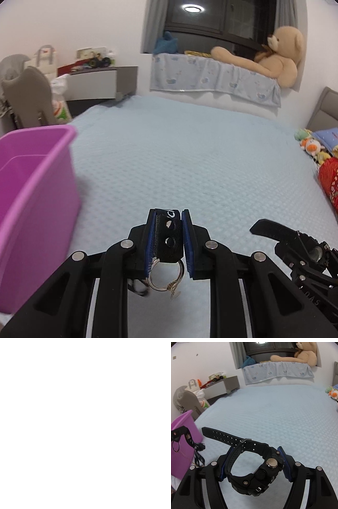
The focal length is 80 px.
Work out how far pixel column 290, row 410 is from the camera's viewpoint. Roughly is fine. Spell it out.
forty-five centimetres
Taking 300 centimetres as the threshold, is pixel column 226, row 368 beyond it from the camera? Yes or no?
no
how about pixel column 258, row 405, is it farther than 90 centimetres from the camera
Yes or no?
no
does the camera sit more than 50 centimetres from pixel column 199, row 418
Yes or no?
yes
